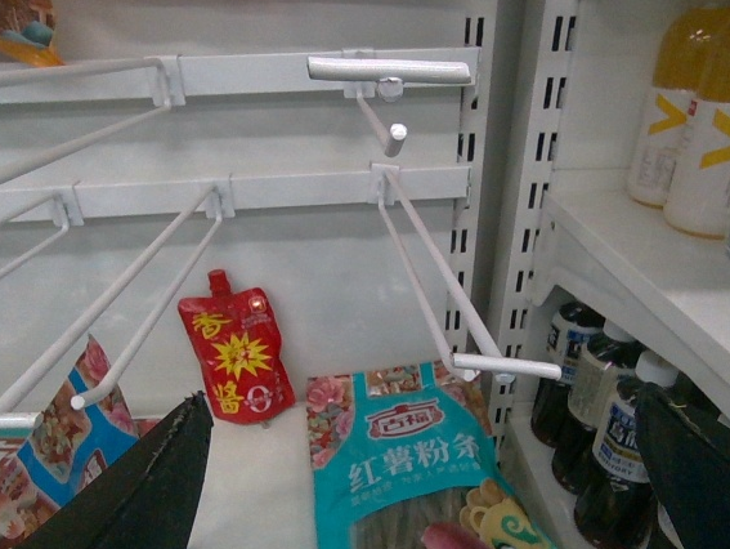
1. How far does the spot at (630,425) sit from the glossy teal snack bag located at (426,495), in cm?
17.5 centimetres
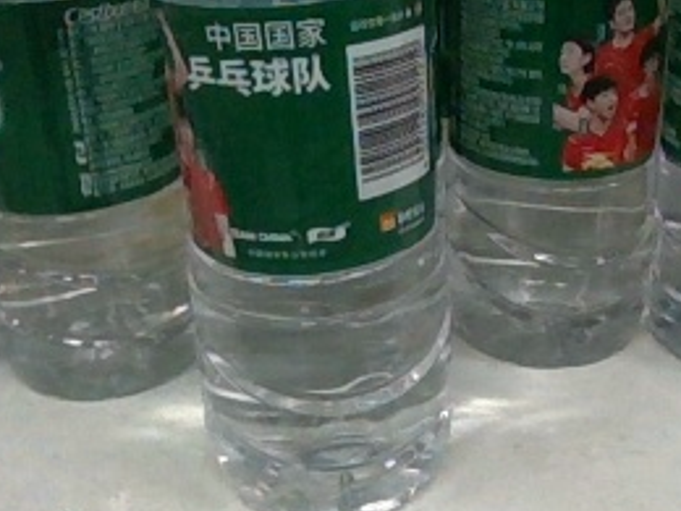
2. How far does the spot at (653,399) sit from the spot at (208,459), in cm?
12.6 centimetres
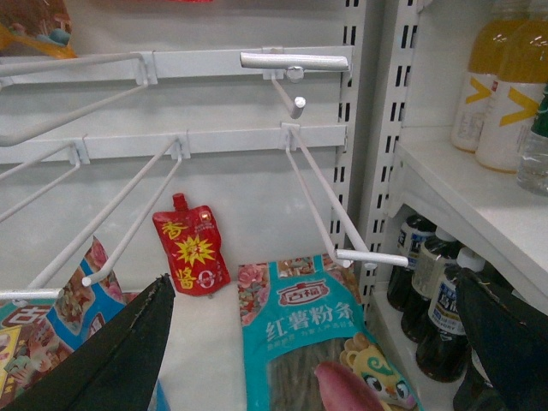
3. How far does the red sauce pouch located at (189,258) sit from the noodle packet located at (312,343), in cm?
23.3 centimetres
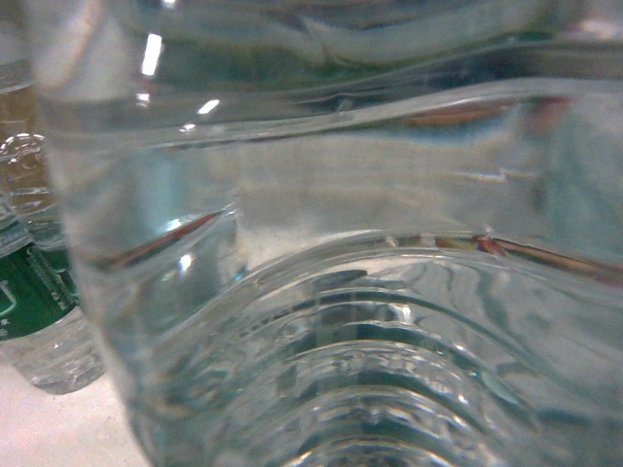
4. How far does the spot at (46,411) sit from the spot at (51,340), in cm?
6.0 centimetres
